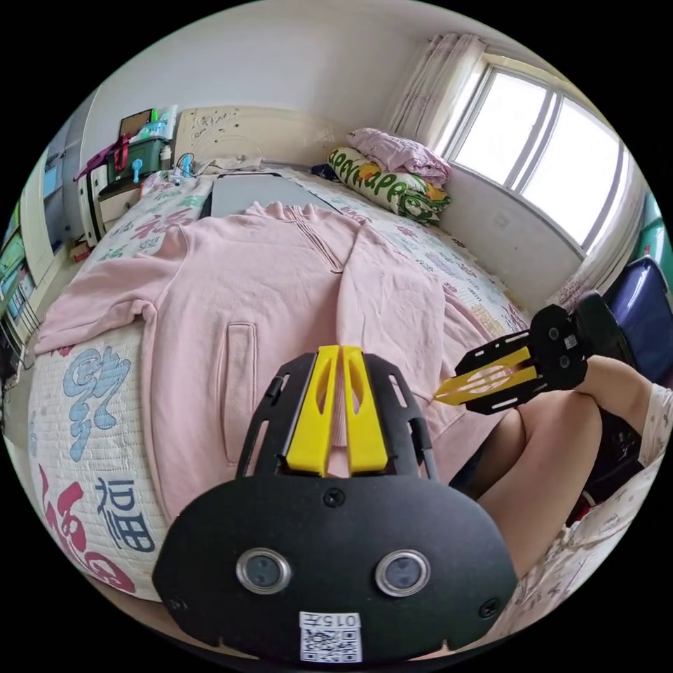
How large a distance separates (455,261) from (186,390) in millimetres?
1182

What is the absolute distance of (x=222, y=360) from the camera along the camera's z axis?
0.22 meters

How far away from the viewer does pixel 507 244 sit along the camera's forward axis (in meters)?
1.01

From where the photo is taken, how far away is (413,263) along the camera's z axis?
533 mm

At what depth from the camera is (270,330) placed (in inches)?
10.54

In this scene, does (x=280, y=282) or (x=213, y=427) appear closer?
(x=213, y=427)

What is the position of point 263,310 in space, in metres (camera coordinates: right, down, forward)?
(-0.119, -0.052, 0.286)

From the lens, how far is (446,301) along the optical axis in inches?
20.46

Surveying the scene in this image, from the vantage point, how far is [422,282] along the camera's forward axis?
1.550ft

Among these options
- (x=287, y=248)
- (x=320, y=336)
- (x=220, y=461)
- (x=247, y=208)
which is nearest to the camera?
(x=220, y=461)

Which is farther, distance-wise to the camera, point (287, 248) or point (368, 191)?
point (368, 191)

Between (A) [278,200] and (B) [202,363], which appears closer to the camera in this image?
(B) [202,363]

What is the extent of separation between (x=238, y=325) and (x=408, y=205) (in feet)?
4.76

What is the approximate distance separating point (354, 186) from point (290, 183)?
62.2 cm

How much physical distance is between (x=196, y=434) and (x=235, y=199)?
2.771ft

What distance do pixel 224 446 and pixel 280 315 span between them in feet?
0.63

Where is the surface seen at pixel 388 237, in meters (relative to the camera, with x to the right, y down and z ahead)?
(0.197, -0.445, 0.742)

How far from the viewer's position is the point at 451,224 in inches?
52.71

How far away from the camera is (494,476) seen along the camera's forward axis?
26.5 cm

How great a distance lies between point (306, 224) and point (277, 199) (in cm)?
34.2

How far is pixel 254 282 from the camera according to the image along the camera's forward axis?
0.32 meters

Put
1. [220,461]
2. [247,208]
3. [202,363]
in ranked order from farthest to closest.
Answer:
[247,208] → [202,363] → [220,461]

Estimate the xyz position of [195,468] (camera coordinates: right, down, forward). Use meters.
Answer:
(-0.153, 0.131, 0.150)
